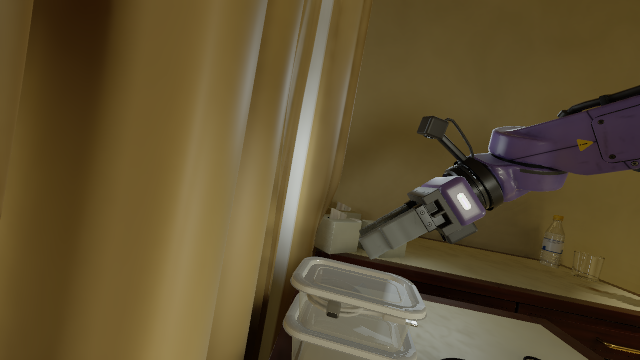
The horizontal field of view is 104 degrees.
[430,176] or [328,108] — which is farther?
[430,176]

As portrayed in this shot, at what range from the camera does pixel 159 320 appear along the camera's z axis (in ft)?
0.36

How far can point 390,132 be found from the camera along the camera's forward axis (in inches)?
49.37

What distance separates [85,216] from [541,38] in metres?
1.74

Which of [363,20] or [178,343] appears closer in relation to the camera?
[178,343]

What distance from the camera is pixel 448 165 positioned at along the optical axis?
1.24m

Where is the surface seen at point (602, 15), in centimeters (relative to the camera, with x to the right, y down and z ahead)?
(132.8, -77.3, 117.8)

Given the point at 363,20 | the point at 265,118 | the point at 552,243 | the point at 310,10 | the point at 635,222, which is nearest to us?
the point at 265,118

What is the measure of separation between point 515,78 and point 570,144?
1.28m

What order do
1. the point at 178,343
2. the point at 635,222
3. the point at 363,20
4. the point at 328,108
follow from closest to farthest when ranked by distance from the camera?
the point at 178,343
the point at 328,108
the point at 363,20
the point at 635,222

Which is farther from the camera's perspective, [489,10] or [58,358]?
[489,10]

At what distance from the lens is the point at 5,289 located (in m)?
0.12

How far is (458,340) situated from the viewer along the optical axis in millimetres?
376

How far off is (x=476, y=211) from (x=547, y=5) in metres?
1.57

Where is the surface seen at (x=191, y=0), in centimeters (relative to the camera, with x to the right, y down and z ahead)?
(-5.5, -7.7, 10.8)

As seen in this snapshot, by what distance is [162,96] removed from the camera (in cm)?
11.1

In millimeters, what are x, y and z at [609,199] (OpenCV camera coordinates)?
(1366, 92, 1183)

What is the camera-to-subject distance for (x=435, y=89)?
48.67 inches

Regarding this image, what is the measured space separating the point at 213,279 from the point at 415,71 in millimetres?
1365

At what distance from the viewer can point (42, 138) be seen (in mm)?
122

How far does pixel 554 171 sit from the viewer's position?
0.26m

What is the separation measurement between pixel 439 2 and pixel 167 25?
1526 mm

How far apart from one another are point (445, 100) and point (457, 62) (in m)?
0.19
